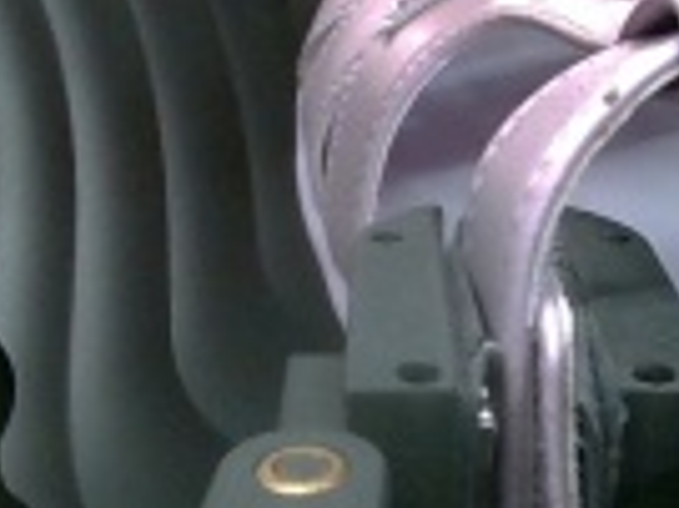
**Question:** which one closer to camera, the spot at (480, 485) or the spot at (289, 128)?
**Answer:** the spot at (480, 485)

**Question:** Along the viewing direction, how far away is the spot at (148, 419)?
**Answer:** 20.6 cm

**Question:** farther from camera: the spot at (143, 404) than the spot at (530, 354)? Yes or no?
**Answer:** yes

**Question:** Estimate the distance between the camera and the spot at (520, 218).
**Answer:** 9.2 cm

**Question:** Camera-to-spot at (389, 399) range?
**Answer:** 8.0 cm

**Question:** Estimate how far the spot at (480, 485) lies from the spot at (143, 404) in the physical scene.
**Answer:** 13.3 cm

